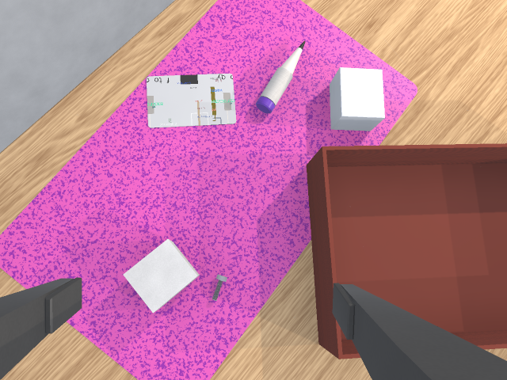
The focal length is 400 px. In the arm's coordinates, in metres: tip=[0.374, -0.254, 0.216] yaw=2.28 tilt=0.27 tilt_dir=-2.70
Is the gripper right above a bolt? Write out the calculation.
Bolt: at (219, 286)
Where the gripper would land: (214, 278)
Offset right in the image ~ 0.004 m
Offset up in the image ~ -0.006 m
Image right, in the arm's axes = (cos(yaw), sin(yaw)) = (cos(2.28), sin(2.28)) = (-0.651, 0.759)
Image up, in the arm's axes = (-sin(yaw), cos(yaw)) = (-0.759, -0.651)
Move = offset right * image right + offset up * image up = 0.004 * (-0.651, 0.759) + (-0.006) * (-0.759, -0.651) = (0.002, 0.007) m
New position = tip + move = (0.374, -0.254) + (0.002, 0.007) = (0.376, -0.247) m
Length of the move = sqrt(0.002**2 + 0.007**2) = 0.007 m
Lined up (within 0.02 m)? 0.007 < 0.02, so yes
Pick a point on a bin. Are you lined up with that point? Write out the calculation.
Bin: at (413, 235)
Where the gripper would land: (214, 278)
Offset right in the image ~ 0.189 m
Offset up in the image ~ 0.046 m
Image right, in the arm's axes = (cos(yaw), sin(yaw)) = (cos(2.28), sin(2.28)) = (-0.651, 0.759)
Image up, in the arm's axes = (-sin(yaw), cos(yaw)) = (-0.759, -0.651)
Move = offset right * image right + offset up * image up = 0.189 * (-0.651, 0.759) + 0.046 * (-0.759, -0.651) = (-0.158, 0.114) m
New position = tip + move = (0.374, -0.254) + (-0.158, 0.114) = (0.216, -0.140) m
Length of the move = sqrt((-0.158)**2 + 0.114**2) = 0.195 m
Lined up (within 0.02 m)? 0.195 >= 0.02, so no
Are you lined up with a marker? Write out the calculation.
Marker: at (279, 82)
Where the gripper would land: (214, 278)
Offset right in the image ~ 0.054 m
Offset up in the image ~ 0.189 m
Image right, in the arm's axes = (cos(yaw), sin(yaw)) = (cos(2.28), sin(2.28)) = (-0.651, 0.759)
Image up, in the arm's axes = (-sin(yaw), cos(yaw)) = (-0.759, -0.651)
Move = offset right * image right + offset up * image up = 0.054 * (-0.651, 0.759) + 0.189 * (-0.759, -0.651) = (-0.179, -0.082) m
New position = tip + move = (0.374, -0.254) + (-0.179, -0.082) = (0.195, -0.336) m
Length of the move = sqrt((-0.179)**2 + (-0.082)**2) = 0.197 m
Lined up (within 0.02 m)? 0.197 >= 0.02, so no
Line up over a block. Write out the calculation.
Block: at (161, 275)
Where the gripper would land: (214, 278)
Offset right in the image ~ -0.043 m
Offset up in the image ~ 0.003 m
Image right, in the arm's axes = (cos(yaw), sin(yaw)) = (cos(2.28), sin(2.28)) = (-0.651, 0.759)
Image up, in the arm's axes = (-sin(yaw), cos(yaw)) = (-0.759, -0.651)
Move = offset right * image right + offset up * image up = -0.043 * (-0.651, 0.759) + 0.003 * (-0.759, -0.651) = (0.026, -0.035) m
New position = tip + move = (0.374, -0.254) + (0.026, -0.035) = (0.400, -0.289) m
Length of the move = sqrt(0.026**2 + (-0.035)**2) = 0.044 m
Lined up before moving (within 0.02 m)? 0.044 >= 0.02, so no
